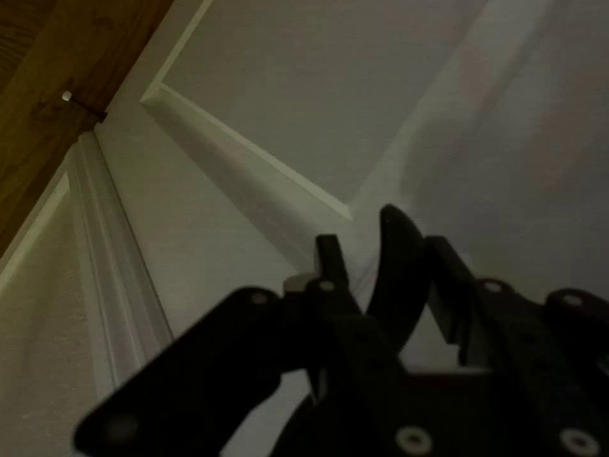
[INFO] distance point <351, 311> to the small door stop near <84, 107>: 101 centimetres
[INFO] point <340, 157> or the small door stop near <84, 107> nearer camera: point <340, 157>
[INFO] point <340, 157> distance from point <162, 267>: 21 centimetres
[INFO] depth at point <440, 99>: 28 centimetres
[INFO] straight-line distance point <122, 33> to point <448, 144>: 92 centimetres
